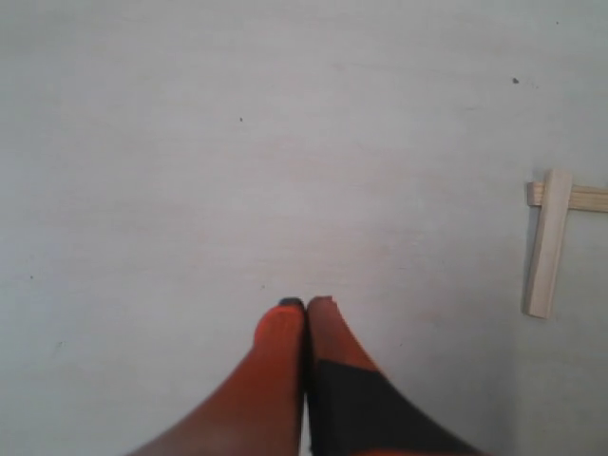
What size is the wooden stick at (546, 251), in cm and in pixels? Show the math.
Actual span ≈ 10.9 cm
Edges: (535, 315), (560, 171)
Span in the image = √((560 - 535)² + (315 - 171)²) = 146 px
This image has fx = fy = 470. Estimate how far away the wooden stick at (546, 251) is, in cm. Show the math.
Depth = focal length · actual span / span in the image = 470 · 10.9 / 146 = 35.1 cm
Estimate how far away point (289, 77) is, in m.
0.32
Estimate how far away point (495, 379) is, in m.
0.33
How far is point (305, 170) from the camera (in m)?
0.31
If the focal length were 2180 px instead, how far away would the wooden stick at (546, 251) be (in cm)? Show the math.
Depth = focal length · actual span / span in the image = 2180 · 10.9 / 146 = 162.8 cm
